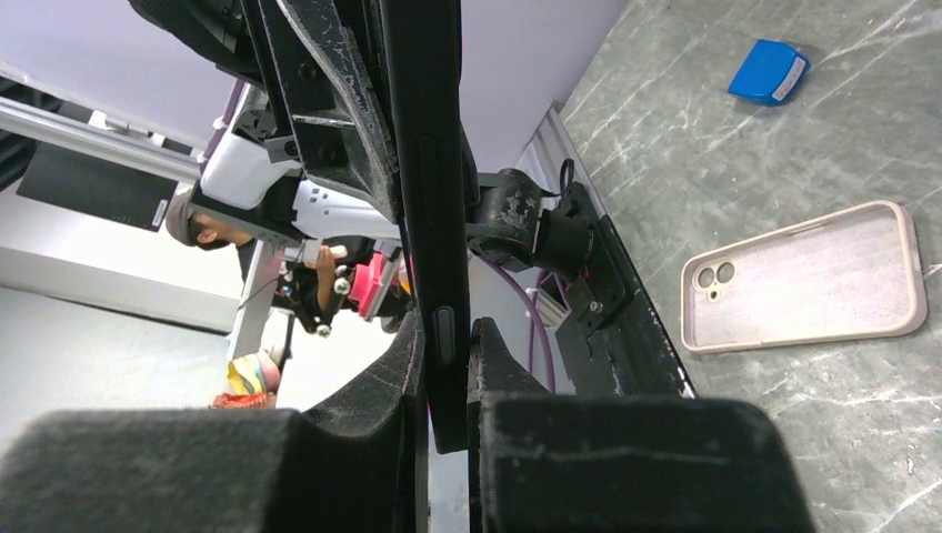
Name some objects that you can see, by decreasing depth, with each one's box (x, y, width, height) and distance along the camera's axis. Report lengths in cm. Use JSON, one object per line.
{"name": "blue box", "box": [728, 39, 83, 68], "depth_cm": 34.9}
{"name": "beige phone case", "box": [681, 201, 245, 152], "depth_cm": 27.7}

